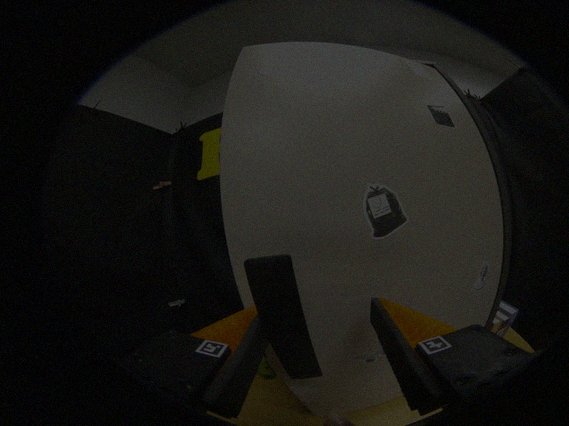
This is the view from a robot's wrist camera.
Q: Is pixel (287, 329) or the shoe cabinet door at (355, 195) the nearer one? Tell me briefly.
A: Pixel (287, 329) is closest.
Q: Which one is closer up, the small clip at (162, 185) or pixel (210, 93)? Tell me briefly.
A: the small clip at (162, 185)
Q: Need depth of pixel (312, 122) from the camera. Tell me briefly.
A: 155 mm from the camera.
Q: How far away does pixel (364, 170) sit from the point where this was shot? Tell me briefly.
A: About 144 mm from the camera.
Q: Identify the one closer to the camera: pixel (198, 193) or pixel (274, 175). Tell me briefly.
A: Pixel (274, 175), by the look of it.
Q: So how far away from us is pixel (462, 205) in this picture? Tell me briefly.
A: Roughly 126 mm.
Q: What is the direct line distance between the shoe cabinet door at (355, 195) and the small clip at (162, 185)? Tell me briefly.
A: Roughly 1040 mm in a straight line.
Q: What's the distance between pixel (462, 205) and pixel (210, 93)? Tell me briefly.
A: My estimate is 1709 mm.
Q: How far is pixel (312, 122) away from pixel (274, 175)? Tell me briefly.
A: The distance is about 65 mm.
